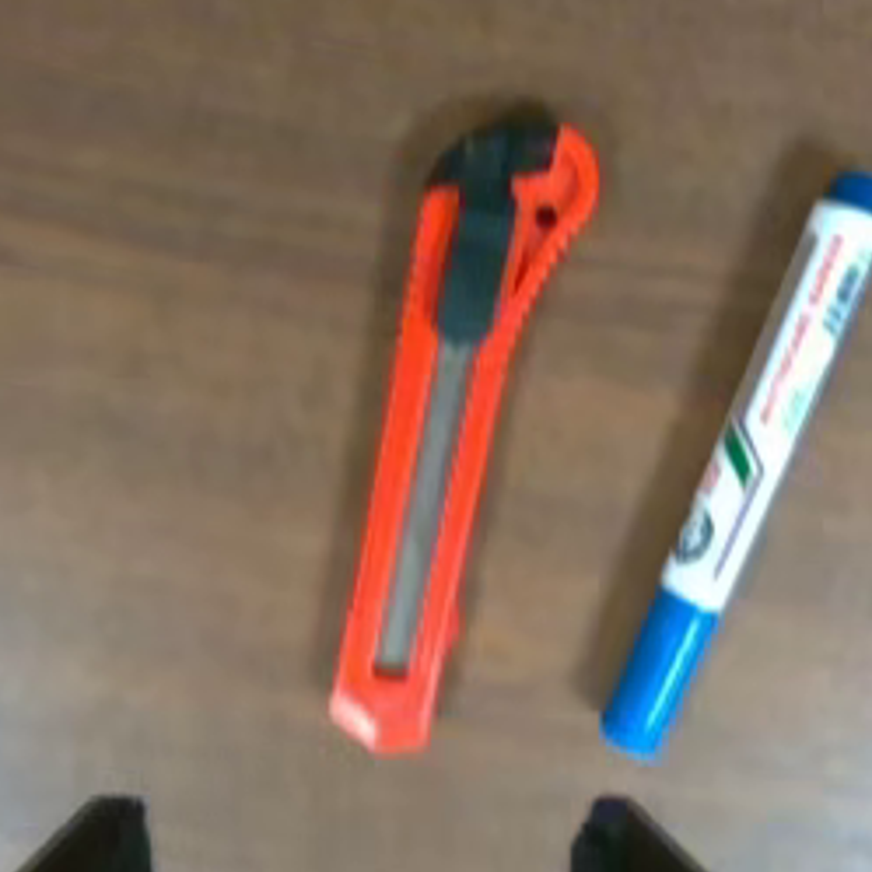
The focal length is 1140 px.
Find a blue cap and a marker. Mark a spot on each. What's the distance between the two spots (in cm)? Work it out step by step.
Blue cap: at (674, 635), depth ~ 25.7 cm
Marker: at (845, 232), depth ~ 24.3 cm
Offset across the image ~ 9.5 cm
Depth offset = 25.7 - 24.3 = 1.4 cm
Distance = sqrt(offset across the image**2 + depth offset**2) = sqrt(9.5**2 + 1.4**2) = 9.6 cm
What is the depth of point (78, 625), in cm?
27.5
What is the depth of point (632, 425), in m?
0.265
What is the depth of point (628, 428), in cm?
26.5
